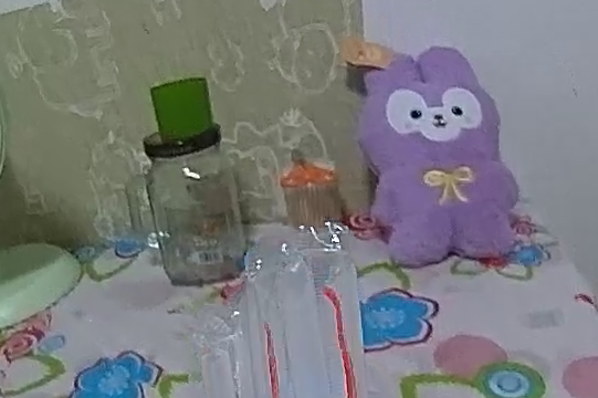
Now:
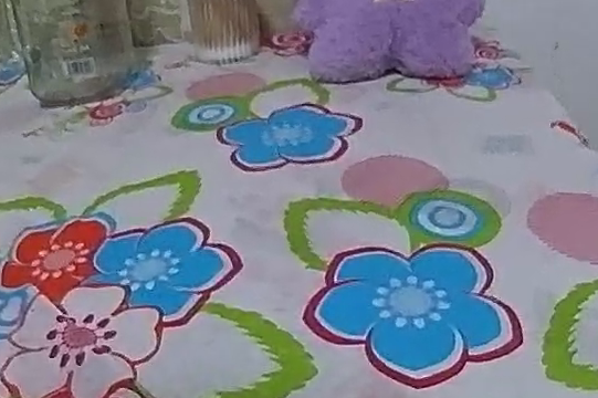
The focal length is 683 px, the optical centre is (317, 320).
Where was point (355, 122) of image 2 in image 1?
[433, 305]
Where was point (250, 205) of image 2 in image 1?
[373, 380]
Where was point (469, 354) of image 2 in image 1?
out of view
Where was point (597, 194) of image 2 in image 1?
out of view
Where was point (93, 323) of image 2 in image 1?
out of view
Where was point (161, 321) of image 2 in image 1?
out of view
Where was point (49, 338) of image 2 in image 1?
out of view
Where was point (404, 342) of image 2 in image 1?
out of view
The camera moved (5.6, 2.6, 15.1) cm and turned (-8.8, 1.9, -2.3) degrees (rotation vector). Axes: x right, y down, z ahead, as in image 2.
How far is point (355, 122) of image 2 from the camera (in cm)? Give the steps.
Same point in image 1: (433, 305)
Lens distortion: too large to triangulate
Depth by eye ≈ 40.3 cm
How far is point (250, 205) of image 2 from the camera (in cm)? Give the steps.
Same point in image 1: (373, 380)
Lens distortion: small
Without the rotation = (373, 380) rotated by (8.8, -1.9, 2.3) degrees = (350, 277)
Disparity in x = 350 - 250 = 100 px
Pixels from centre = 350 - 317 = 33 px
Depth = (focal length · move right - pixels from centre · move ahead) / disparity = (683 · 5.6 - 33 · 15.1) / 100 = (3824.8 - 498.3) / 100 = 3326.5 / 100 = 33.3 cm
